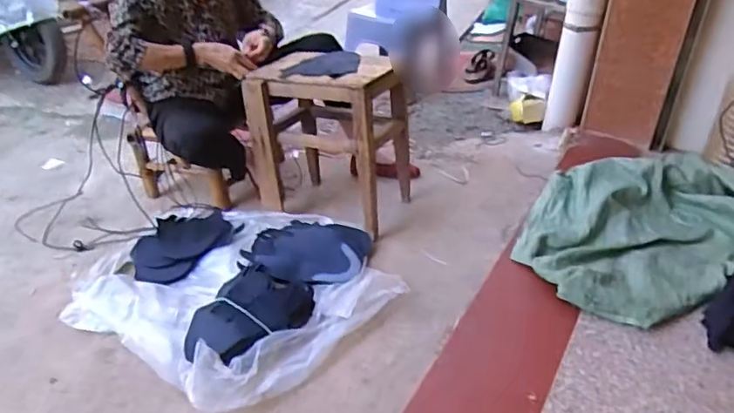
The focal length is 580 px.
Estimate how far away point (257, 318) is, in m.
1.22
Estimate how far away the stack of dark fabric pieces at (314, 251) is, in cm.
148.8
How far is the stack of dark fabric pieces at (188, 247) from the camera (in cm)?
161.6
